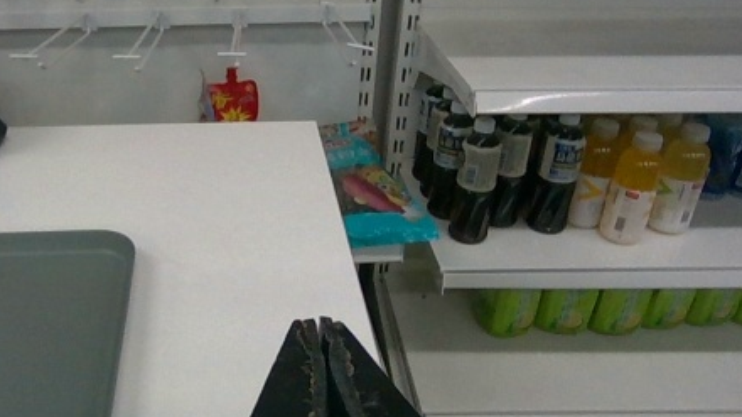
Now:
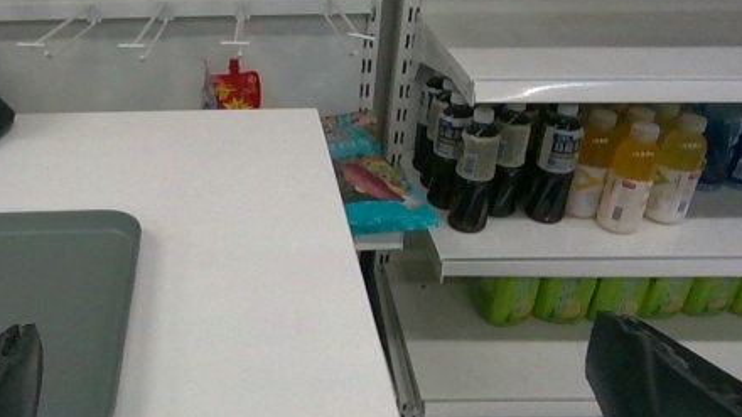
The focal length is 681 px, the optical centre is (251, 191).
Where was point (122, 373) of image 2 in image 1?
[115, 405]
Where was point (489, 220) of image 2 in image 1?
[491, 230]
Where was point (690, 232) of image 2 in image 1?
[694, 242]
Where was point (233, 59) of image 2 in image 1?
[230, 69]
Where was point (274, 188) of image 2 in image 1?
[272, 205]
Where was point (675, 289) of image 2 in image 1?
[678, 300]
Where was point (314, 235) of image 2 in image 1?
[313, 255]
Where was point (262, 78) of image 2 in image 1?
[259, 87]
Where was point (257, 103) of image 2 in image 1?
[254, 113]
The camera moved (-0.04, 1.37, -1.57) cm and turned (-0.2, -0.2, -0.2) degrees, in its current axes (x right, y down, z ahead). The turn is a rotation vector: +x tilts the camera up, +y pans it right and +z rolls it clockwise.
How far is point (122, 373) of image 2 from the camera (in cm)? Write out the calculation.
Match in image 1: (115, 405)
Lens distortion: small
With the camera's turn undone = (115, 405) rotated by (0.2, 0.2, 0.2) degrees = (117, 402)
Shift in y = 402 − 373 = 29 px
Pixels from centre = 402 − 191 = 211 px
Depth = (focal length × move down − pixels from centre × move ahead) / shift = (681 × 1.37 − 211 × (-1.57)) / 29 = (932.97 − (-331.27)) / 29 = 1264.24 / 29 = 43.6 cm
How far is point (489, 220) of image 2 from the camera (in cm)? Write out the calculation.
Match in image 1: (491, 230)
Lens distortion: small
With the camera's turn undone = (491, 230) rotated by (0.2, 0.2, 0.2) degrees = (493, 229)
Shift in y = 229 − 220 = 9 px, too small to triangulate
Depth by eye ≈ 112.5 cm
